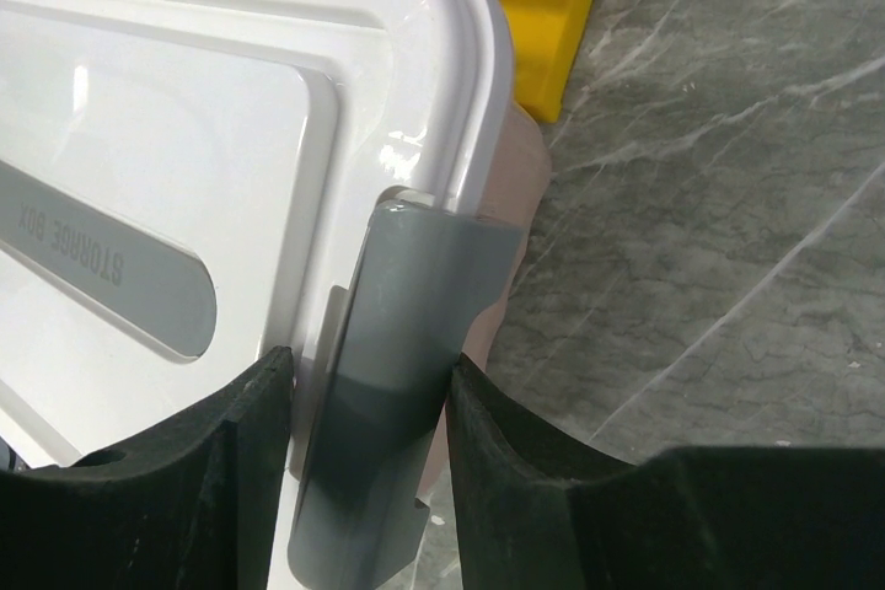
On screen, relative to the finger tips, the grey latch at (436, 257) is higher.
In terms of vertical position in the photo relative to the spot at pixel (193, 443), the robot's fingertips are further up.
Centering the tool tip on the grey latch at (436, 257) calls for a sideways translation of 1.6cm to the right.
